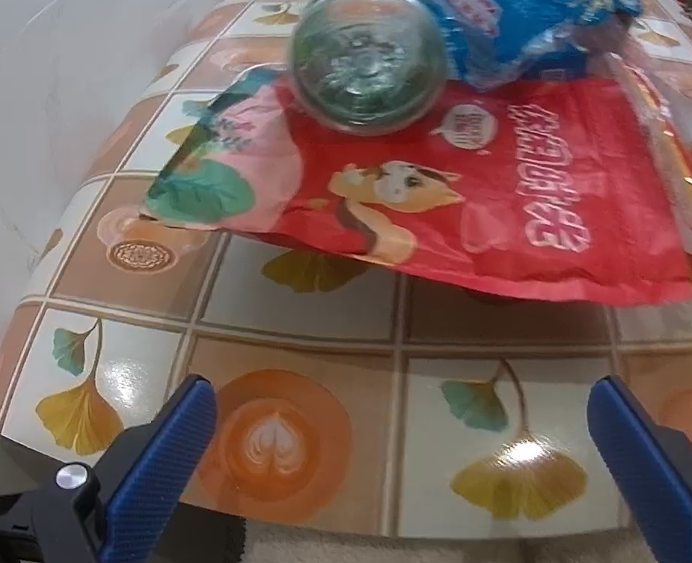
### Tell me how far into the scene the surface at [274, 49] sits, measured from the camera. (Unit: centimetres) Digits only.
36.9

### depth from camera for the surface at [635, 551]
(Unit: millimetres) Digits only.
173

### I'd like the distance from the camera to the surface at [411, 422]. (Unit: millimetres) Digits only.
185

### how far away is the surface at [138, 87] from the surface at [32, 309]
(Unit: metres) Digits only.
0.285

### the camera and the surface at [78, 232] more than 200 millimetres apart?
yes

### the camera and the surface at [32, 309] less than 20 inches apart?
yes

